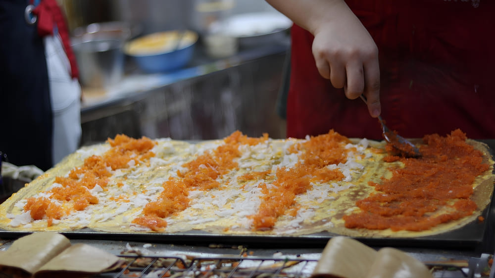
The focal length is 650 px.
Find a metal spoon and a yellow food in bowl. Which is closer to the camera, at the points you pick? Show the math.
Metal spoon: pixel (396, 139), depth ≈ 104.1 cm
Yellow food in bowl: pixel (160, 42), depth ≈ 174.1 cm
Compare the depths: 104.1 < 174.1
Answer: metal spoon
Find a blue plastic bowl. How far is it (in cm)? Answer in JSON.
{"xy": [166, 56], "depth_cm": 165.0}
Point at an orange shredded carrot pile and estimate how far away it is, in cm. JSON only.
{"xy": [423, 188], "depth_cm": 96.3}
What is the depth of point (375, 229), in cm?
91.1
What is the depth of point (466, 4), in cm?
106.7
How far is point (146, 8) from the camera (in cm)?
191.3
